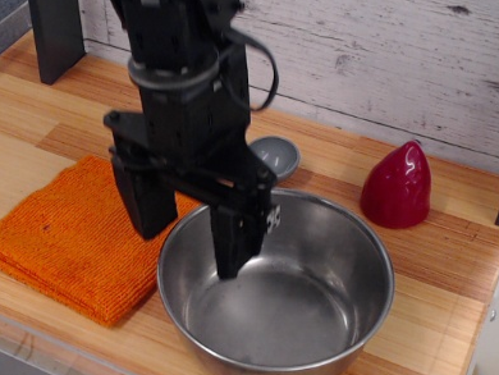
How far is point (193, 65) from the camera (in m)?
0.326
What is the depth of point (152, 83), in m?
0.324
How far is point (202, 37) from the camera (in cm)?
32.5
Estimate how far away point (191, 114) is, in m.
0.339
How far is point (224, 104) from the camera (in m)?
0.356
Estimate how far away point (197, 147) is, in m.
0.352
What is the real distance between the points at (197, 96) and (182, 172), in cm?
5.3
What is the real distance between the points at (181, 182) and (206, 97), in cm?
5.2
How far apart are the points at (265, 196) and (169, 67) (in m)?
0.071
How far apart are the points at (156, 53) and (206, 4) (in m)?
0.031
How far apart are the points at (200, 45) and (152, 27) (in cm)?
2.3
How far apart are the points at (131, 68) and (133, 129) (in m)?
0.050
